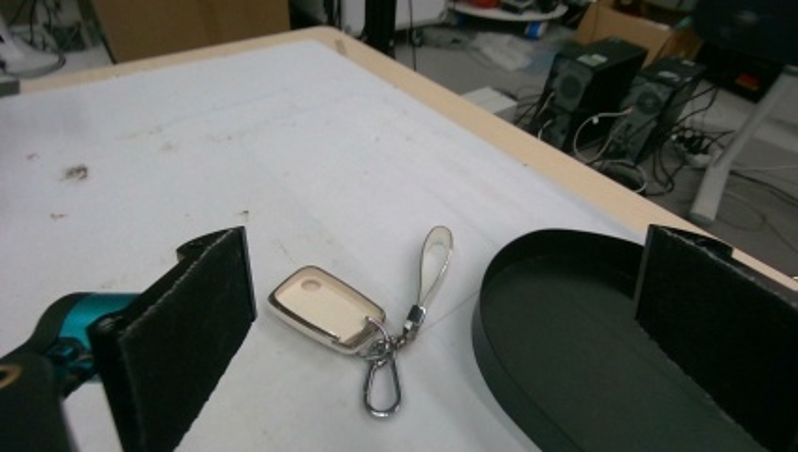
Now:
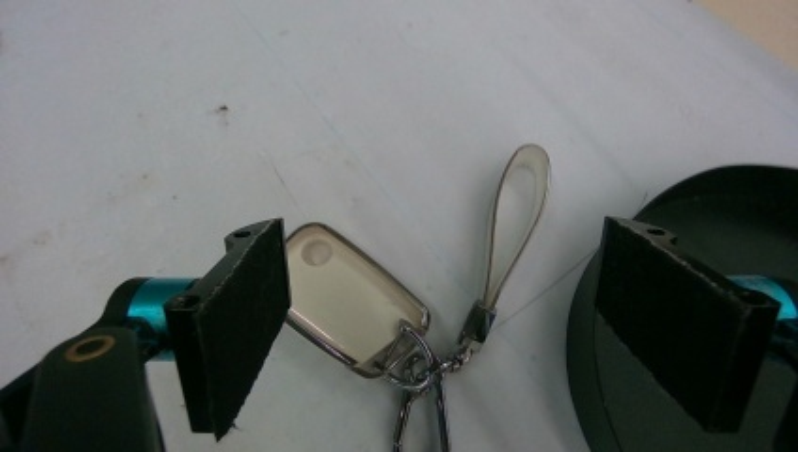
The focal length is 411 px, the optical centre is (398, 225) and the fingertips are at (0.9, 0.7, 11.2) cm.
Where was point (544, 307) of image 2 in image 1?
[456, 315]
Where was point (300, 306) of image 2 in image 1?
[300, 312]
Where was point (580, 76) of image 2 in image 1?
[468, 198]
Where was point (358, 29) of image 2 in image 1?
[334, 174]
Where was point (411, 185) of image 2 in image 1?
[369, 252]
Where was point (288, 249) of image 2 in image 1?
[291, 282]
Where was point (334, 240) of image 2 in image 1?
[322, 276]
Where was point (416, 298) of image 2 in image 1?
[377, 305]
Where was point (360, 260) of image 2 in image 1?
[340, 287]
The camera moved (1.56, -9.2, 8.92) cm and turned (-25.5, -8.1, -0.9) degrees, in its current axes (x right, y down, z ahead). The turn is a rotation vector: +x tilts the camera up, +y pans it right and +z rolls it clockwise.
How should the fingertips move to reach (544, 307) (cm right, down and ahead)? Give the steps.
In image 1: (456, 315)
Lens distortion: small
Corrected for the turn = (456, 315) rotated by (25.5, 8.1, 0.9) degrees = (518, 130)
Shift in y = 130 - 307 = -177 px
Pixels from centre = 130 - 225 = -95 px
Depth = (focal length × move down - pixels from centre × move ahead) / shift = (411 × (-9.2) - (-95) × 8.92) / (-177) = (-3781.2 - (-847.4)) / (-177) = -2933.8 / (-177) = 16.6 cm
Right of the camera = (x - centre x) × depth / focal length = (544 - 398) × 16.6 / 411 = 5.9 cm
Down from the camera = (y - centre y) × depth / focal length = (307 - 225) × 16.6 / 411 = 3.3 cm
From the fingertips = (right, down, depth) - fingertips = (5.9, 3.3, 16.6) - (0.9, 0.7, 11.2) = (5.0, 2.6, 5.4) cm
Would closing now pinch that exact spot? no
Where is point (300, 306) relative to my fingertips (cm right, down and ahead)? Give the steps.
In image 1: (300, 312)
Lens distortion: small
Corrected for the turn = (300, 312) rotated by (25.5, 8.1, 0.9) degrees = (360, 125)
Shift in y = 125 - 306 = -181 px
Pixels from centre = 125 - 225 = -100 px
Depth = (focal length × move down - pixels from centre × move ahead) / shift = (411 × (-9.2) - (-100) × 8.92) / (-181) = (-3781.2 - (-892)) / (-181) = -2889.2 / (-181) = 16.0 cm
Right of the camera = (x - centre x) × depth / focal length = (300 - 398) × 16.0 / 411 = -3.8 cm
Down from the camera = (y - centre y) × depth / focal length = (306 - 225) × 16.0 / 411 = 3.2 cm
From the fingertips = (right, down, depth) - fingertips = (-3.8, 3.2, 16.0) - (0.9, 0.7, 11.2) = (-4.7, 2.5, 4.8) cm
Would closing now pinch that exact spot? no
